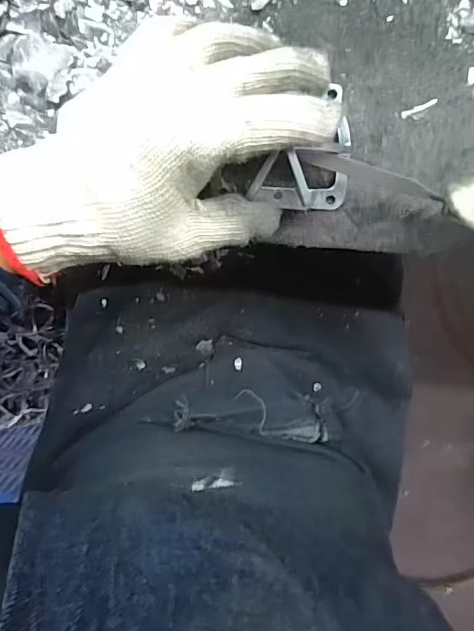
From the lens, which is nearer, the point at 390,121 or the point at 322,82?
the point at 322,82

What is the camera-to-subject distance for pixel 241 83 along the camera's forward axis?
221 mm

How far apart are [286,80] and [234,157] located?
53mm

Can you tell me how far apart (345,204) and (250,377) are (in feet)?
0.513

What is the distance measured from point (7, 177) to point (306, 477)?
0.262 meters

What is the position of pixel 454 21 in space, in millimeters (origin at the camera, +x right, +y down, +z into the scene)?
(126, -173, 246)

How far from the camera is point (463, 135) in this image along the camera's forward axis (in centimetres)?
26.8

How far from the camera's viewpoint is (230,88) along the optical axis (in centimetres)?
22.2

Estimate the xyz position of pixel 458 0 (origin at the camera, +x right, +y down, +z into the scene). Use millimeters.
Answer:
(127, -183, 243)

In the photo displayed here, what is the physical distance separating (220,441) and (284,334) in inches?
4.70

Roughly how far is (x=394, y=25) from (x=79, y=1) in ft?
0.606

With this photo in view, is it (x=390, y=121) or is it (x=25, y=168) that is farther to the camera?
(x=390, y=121)

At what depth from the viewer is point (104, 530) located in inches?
8.94

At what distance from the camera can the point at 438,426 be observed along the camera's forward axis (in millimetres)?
1181

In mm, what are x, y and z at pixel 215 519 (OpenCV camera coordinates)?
(-9, 88, 229)

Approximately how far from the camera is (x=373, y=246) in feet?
0.963

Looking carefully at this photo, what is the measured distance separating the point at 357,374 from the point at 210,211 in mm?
243

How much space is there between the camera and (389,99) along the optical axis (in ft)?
0.863

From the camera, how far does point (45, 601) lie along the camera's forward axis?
0.194m

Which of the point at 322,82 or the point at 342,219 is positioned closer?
the point at 322,82

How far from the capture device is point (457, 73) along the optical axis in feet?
0.841
